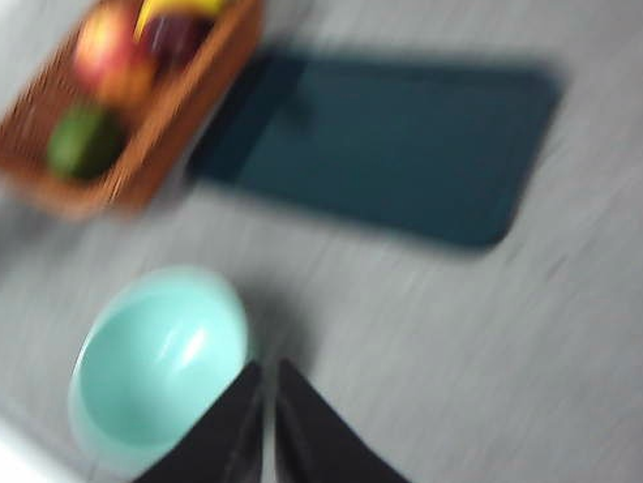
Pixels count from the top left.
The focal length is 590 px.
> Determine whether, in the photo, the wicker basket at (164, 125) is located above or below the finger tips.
In the photo, the wicker basket at (164, 125) is above the finger tips.
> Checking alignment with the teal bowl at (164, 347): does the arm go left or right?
Easy: left.
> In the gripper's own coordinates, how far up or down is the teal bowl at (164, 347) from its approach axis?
Shift 0.151 metres down.
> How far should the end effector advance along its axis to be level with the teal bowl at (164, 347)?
That'd be 0.256 metres.
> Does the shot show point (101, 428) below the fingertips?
Yes.
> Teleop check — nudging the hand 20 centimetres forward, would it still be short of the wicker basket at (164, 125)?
yes
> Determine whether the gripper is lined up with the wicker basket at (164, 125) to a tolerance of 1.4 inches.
no
